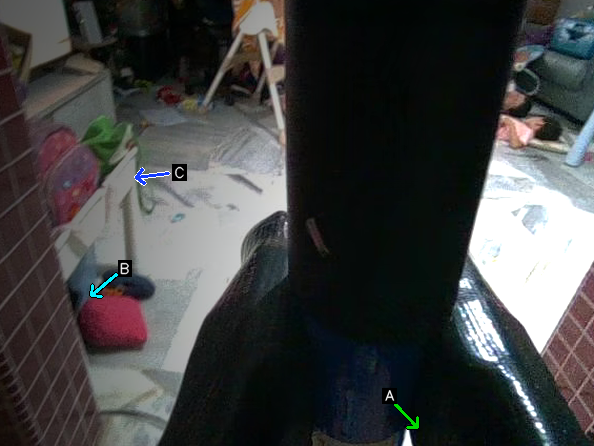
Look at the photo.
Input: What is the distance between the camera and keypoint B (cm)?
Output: 112.9 cm
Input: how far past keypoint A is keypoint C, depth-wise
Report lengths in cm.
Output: 101.1 cm
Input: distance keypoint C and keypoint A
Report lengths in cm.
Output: 110.7 cm
